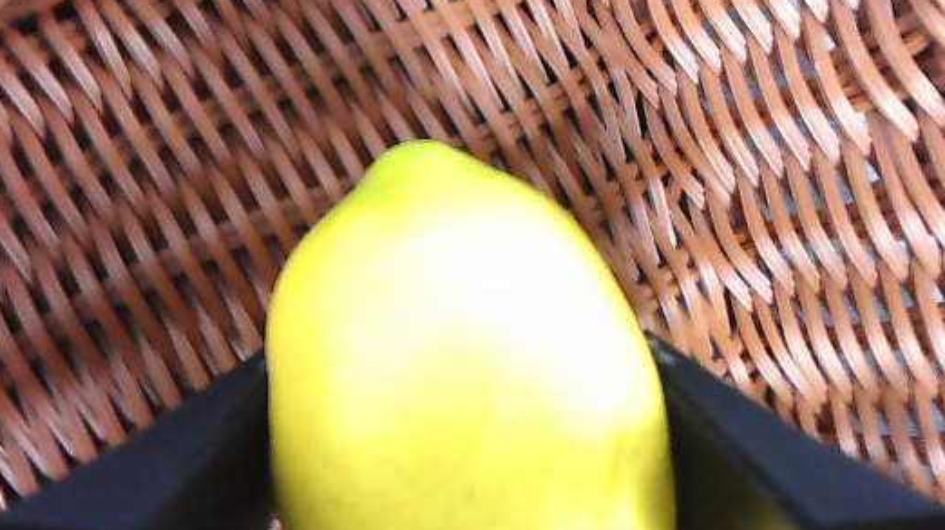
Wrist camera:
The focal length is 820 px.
From where this photo was taken, how far away is the lemon seen at (x=473, y=391) (inches)? Number only.
3.6
